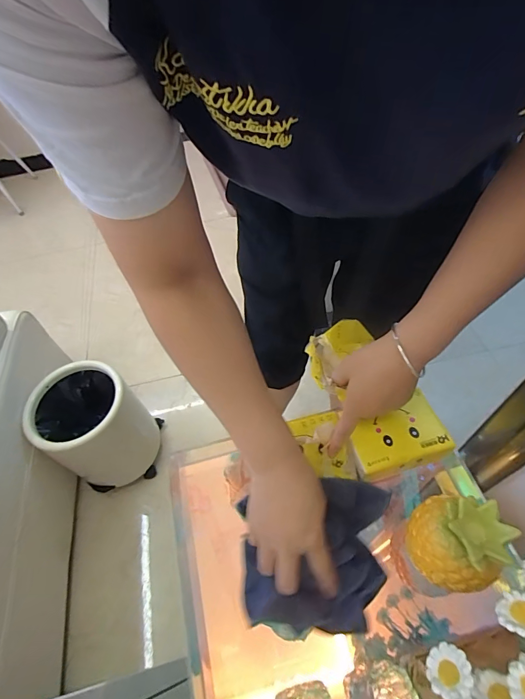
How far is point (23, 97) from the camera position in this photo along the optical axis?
0.20m

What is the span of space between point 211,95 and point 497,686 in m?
0.36

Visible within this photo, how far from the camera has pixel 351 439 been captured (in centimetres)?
46.7

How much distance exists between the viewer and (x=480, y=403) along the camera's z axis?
1155mm

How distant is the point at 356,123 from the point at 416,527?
0.38 metres

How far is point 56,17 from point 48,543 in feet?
3.41

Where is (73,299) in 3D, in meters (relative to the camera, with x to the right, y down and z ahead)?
(-0.781, -0.208, 1.554)

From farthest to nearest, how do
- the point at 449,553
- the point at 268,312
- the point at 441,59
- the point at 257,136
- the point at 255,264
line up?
the point at 268,312, the point at 255,264, the point at 449,553, the point at 257,136, the point at 441,59

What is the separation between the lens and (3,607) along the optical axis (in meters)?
0.72

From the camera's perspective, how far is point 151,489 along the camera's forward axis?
1109mm

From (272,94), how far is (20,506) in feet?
3.14

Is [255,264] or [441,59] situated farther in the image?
[255,264]

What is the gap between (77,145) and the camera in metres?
0.22

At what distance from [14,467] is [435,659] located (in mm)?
888

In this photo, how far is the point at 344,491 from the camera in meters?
0.47

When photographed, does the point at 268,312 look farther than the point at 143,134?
Yes

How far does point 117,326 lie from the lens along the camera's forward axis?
59.03 inches

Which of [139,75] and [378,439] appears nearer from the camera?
[139,75]

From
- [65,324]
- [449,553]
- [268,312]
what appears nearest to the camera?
[449,553]

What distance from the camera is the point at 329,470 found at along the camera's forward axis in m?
0.47

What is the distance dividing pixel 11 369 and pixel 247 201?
2.383 ft

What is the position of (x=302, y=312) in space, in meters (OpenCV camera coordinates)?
(0.069, -0.064, 0.639)

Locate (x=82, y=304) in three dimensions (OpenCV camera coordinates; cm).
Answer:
(-73.9, -18.5, 154.8)
